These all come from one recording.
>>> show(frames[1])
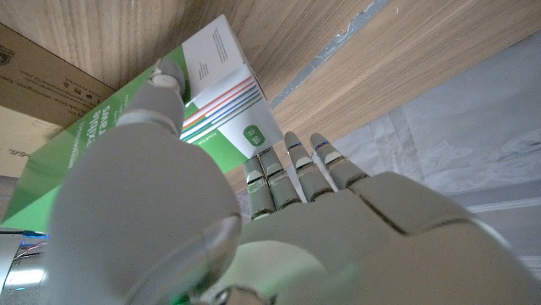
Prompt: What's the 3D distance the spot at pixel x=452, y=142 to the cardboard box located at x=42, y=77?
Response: 53.8 cm

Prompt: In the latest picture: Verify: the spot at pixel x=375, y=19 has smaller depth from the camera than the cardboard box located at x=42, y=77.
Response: No

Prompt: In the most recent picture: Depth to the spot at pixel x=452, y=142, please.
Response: 32.6 cm

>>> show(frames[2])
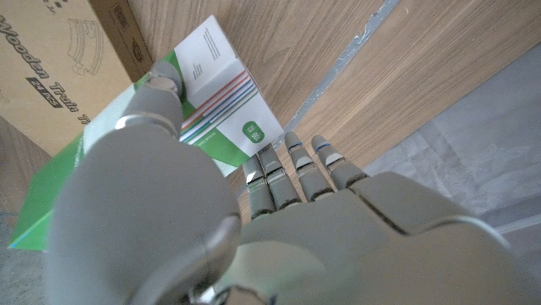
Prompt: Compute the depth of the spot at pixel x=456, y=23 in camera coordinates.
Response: 25.7 cm

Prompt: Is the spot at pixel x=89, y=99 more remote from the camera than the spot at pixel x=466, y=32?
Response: No

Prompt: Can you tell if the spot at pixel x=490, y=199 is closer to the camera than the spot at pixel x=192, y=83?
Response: No

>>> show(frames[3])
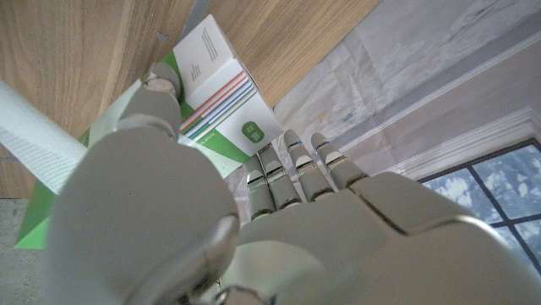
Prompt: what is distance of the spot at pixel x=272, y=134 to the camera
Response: 14.1 cm

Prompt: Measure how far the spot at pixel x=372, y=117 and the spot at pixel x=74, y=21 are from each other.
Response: 46.2 cm

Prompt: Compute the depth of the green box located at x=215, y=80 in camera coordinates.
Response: 10.2 cm

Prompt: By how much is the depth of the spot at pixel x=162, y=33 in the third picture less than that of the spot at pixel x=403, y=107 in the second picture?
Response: 6.0 cm

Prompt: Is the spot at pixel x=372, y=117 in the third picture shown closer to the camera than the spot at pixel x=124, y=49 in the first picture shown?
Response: No

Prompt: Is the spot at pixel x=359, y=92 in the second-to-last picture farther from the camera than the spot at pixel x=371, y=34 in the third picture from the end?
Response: Yes

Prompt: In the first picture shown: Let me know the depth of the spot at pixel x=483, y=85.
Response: 30.9 cm

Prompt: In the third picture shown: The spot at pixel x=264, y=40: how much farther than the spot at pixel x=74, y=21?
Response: 10.0 cm

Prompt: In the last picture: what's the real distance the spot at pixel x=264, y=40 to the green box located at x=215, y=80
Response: 30.0 cm

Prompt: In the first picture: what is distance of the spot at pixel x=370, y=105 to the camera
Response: 37.4 cm

